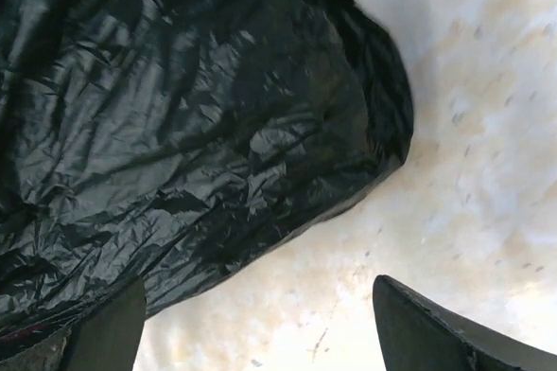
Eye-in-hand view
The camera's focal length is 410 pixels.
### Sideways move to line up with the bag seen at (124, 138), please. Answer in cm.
6.3 cm to the left

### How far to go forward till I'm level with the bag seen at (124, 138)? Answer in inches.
2.9 in

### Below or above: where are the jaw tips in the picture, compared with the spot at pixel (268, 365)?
above

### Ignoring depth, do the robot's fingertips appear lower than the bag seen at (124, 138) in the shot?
yes

